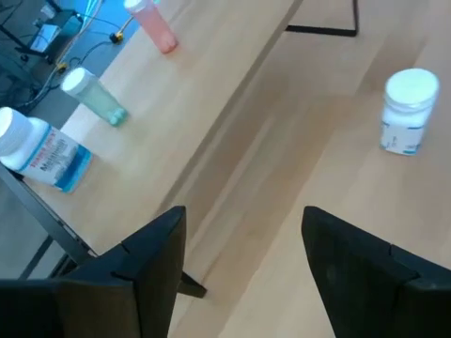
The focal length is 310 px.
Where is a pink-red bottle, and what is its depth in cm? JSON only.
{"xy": [153, 19], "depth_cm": 30.5}
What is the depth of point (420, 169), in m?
0.310
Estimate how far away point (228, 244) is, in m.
0.367
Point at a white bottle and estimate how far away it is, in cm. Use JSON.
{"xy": [412, 84], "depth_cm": 26.4}
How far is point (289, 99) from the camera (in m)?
0.421
